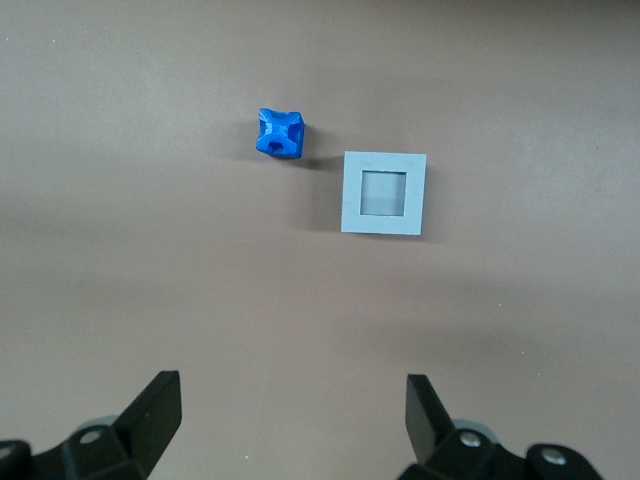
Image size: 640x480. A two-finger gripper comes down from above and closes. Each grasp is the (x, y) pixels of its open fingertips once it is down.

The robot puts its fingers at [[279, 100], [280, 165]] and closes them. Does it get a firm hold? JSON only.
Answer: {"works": true}

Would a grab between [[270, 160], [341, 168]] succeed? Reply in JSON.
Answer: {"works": false, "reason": "finger_hits_object"}

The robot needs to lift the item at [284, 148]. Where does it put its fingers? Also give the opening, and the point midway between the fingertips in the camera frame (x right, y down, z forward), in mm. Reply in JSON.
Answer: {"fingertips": [[253, 131], [309, 137]], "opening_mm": 65, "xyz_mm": [-49, -121, 438]}

